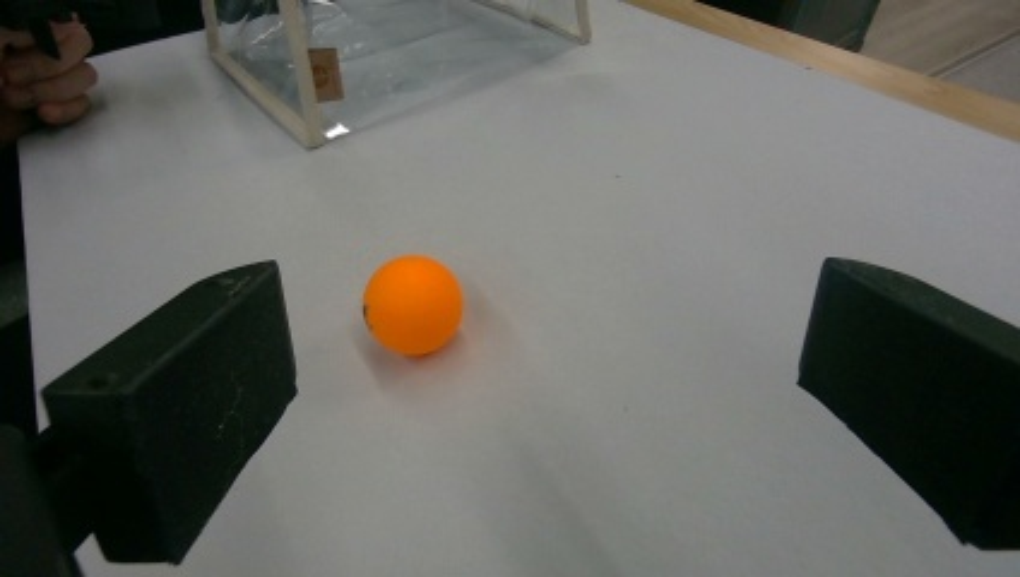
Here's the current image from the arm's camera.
Q: The orange ball @ (412,308) — how wide is it in reality, in m? Return JSON.
A: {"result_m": 0.037}
Q: How far from the camera would you say the orange ball @ (412,308) is, in m? Return JSON.
A: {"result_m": 0.198}
Q: I need the actual distance from the orange ball @ (412,308) to the small label @ (323,58), not the on-screen one. Report lengths in m. Return JSON.
A: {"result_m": 0.203}
Q: How far away does the small label @ (323,58) sit from the point where this was shot, in m? Return JSON.
A: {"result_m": 0.315}
